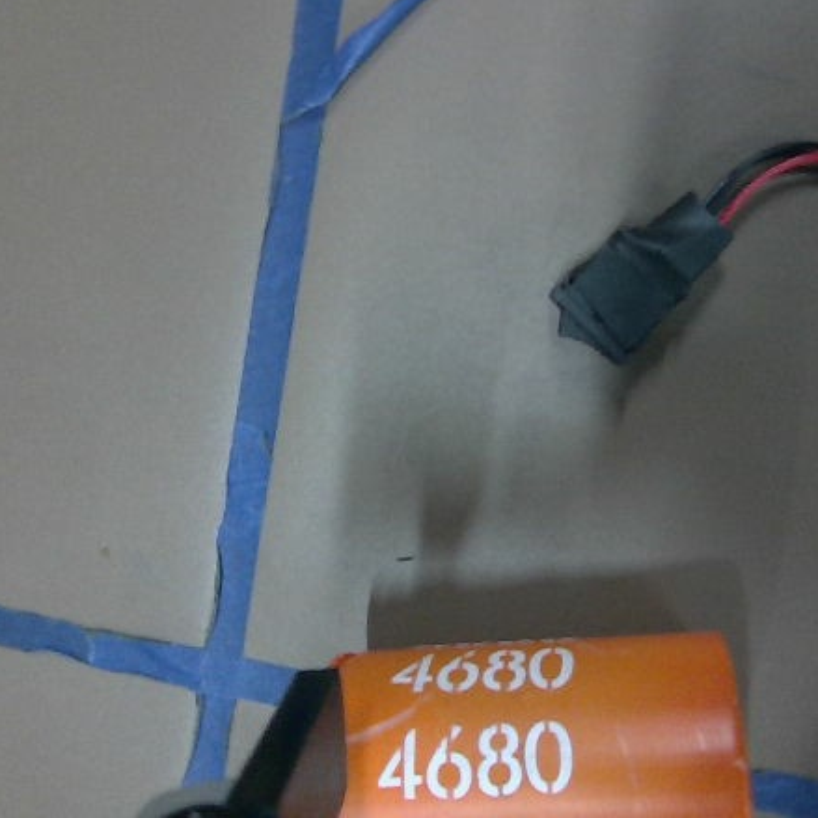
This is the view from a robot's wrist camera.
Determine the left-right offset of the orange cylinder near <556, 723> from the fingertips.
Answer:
0.8 cm to the left
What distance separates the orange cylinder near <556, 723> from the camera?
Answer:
15.6 cm
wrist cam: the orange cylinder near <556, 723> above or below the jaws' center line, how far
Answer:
0.5 cm down
